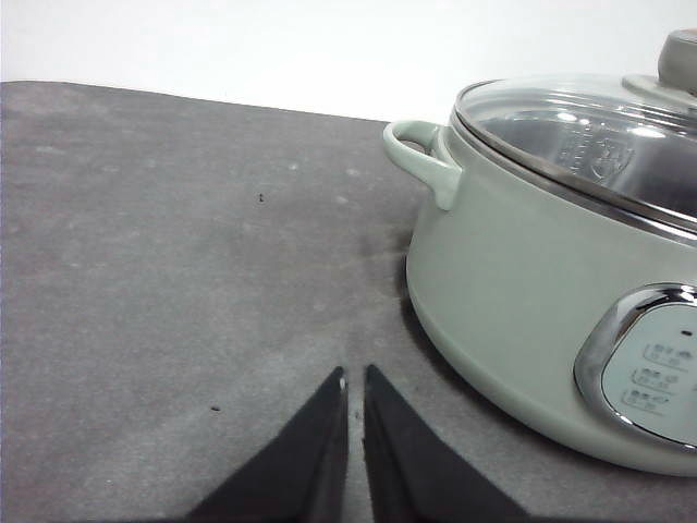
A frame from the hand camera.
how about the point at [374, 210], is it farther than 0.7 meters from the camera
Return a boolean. False
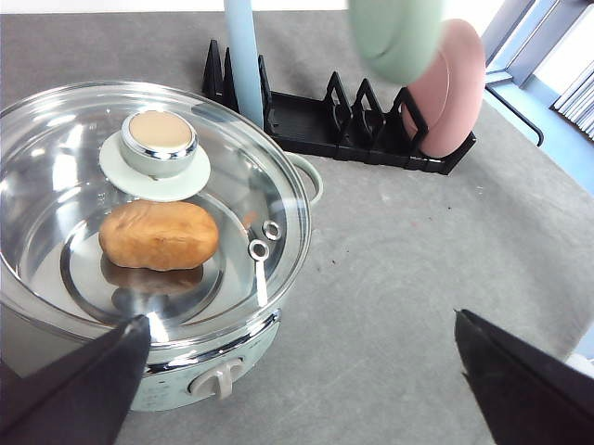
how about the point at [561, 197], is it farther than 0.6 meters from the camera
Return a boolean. True
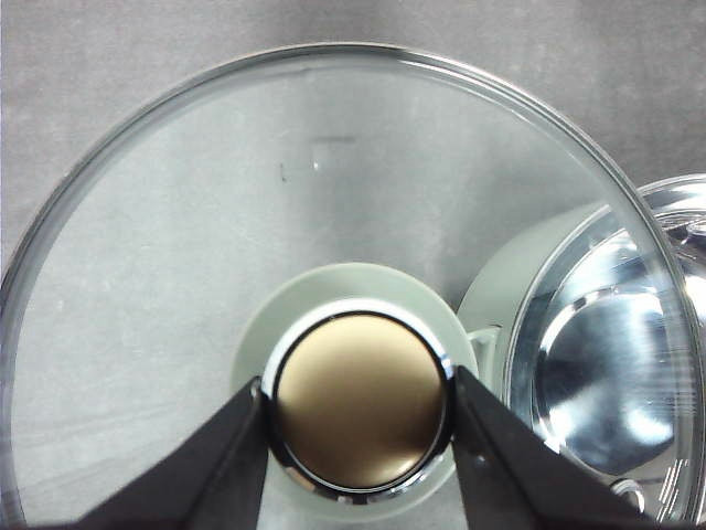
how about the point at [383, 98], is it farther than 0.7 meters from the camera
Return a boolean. False
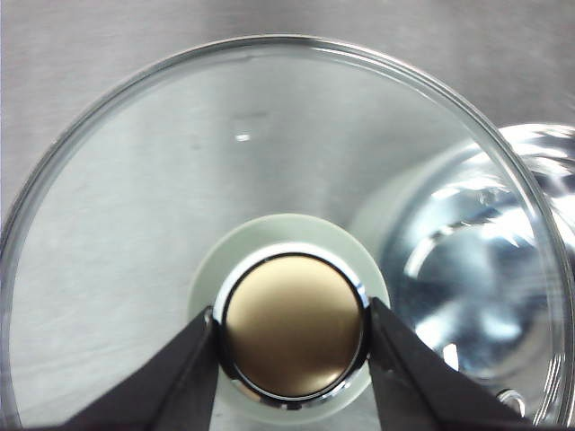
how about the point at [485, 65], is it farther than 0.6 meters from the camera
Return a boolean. False
